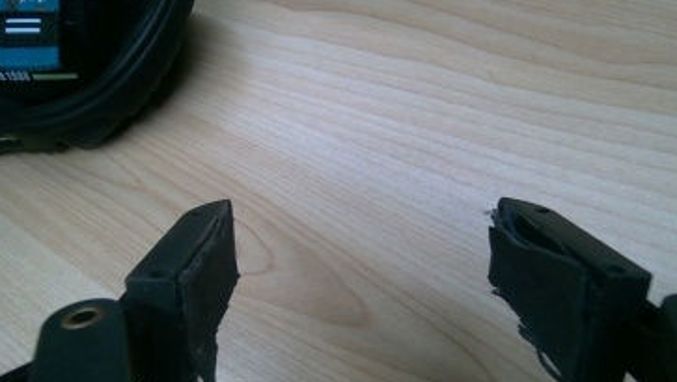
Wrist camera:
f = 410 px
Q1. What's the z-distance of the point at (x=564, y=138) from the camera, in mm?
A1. I'd estimate 141 mm.

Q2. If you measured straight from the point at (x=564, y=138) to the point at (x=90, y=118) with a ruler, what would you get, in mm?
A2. approx 177 mm

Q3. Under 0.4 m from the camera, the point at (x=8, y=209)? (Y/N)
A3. Y

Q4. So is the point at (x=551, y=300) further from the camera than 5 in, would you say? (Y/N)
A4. N

